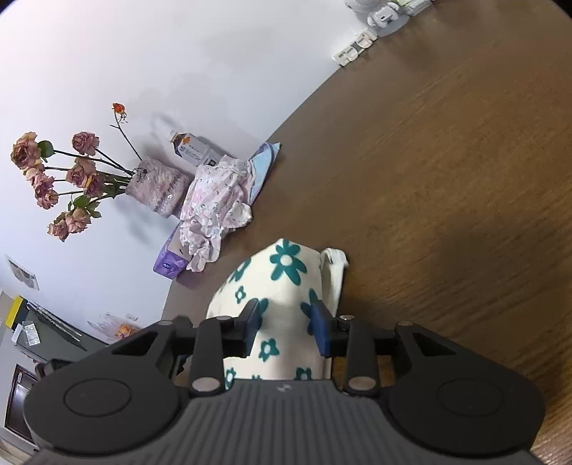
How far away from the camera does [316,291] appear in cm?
16.2

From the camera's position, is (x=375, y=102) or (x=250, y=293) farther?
(x=375, y=102)

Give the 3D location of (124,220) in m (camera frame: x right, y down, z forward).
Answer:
(-0.617, -0.083, 0.889)

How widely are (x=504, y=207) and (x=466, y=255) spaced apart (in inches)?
1.49

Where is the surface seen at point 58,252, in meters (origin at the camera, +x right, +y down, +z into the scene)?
(-1.269, 0.059, 1.086)

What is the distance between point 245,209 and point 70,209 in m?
0.57

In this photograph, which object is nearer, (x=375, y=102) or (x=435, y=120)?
(x=435, y=120)

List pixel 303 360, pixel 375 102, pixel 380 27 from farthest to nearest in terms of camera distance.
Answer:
pixel 380 27 > pixel 375 102 > pixel 303 360

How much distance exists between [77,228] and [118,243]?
48.4 centimetres

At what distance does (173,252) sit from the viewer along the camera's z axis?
598mm

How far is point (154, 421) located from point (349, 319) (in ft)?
0.25

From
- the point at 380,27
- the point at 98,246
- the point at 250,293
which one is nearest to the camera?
the point at 250,293

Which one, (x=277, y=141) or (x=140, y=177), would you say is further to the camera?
(x=140, y=177)

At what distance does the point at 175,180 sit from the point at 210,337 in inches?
26.47

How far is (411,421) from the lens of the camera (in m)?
0.04

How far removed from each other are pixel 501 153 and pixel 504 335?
4.54 inches

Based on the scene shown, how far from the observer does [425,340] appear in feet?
0.24

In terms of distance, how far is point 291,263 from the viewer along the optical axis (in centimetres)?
16.1

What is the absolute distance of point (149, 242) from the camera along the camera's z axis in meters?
0.97

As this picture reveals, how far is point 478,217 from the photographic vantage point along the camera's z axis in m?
0.13

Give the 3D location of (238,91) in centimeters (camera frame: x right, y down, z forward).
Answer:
(-11.1, -35.6, 55.1)

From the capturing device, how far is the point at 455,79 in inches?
7.33

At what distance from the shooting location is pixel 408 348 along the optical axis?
6.8cm
